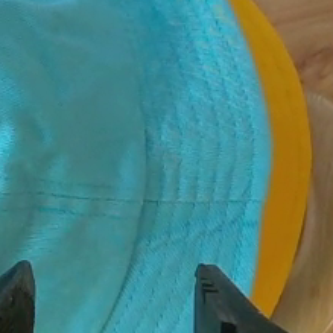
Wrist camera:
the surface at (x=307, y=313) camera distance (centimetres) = 31.8
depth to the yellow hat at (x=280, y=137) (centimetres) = 24.2
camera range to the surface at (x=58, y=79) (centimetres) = 20.0
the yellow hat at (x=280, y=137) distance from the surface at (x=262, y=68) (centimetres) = 2.6
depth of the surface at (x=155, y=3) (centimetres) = 24.5
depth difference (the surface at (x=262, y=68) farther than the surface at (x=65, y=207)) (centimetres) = 3.9
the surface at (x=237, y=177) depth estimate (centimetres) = 23.4
